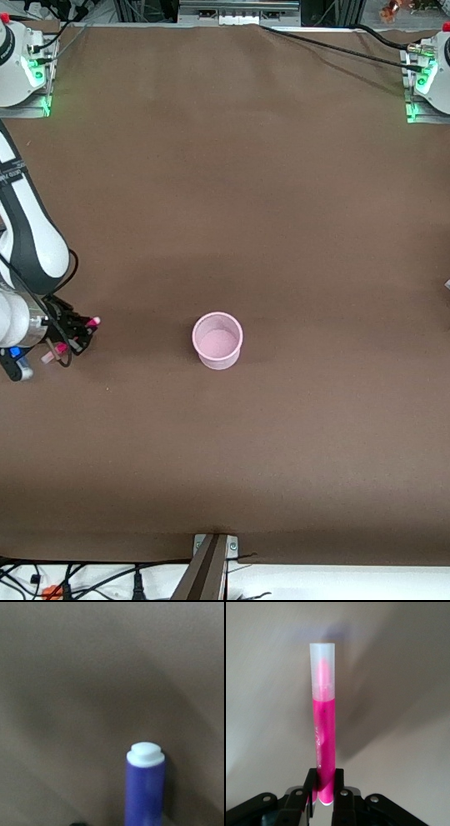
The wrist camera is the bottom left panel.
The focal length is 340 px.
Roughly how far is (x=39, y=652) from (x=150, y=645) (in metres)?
0.043

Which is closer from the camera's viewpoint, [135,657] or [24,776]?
[135,657]

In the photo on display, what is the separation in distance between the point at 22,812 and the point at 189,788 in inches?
2.94

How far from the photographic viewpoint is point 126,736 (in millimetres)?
135

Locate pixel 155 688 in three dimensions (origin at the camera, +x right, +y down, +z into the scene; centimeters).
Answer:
(1.6, -1.0, 12.7)

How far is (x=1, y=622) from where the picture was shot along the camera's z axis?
0.135m

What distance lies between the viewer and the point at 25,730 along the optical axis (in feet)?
0.475

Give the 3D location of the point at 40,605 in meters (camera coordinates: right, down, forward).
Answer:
(-0.026, -0.040, 0.129)

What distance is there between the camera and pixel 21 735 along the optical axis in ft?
0.479

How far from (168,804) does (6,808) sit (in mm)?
71

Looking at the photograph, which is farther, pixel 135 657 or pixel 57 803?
pixel 57 803

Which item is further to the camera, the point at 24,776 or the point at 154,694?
the point at 24,776

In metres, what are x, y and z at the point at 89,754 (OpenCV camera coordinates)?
(-0.008, 0.016, 0.141)

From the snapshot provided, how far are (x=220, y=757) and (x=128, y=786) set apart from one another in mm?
37

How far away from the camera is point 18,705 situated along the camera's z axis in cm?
14.3

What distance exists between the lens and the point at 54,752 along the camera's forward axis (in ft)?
0.474

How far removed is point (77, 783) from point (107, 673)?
0.049m

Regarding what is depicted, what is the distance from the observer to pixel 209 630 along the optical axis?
11.6 centimetres

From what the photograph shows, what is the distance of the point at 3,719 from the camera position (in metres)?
0.146

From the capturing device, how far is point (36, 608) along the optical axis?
0.426ft

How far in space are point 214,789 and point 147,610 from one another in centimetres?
7.5
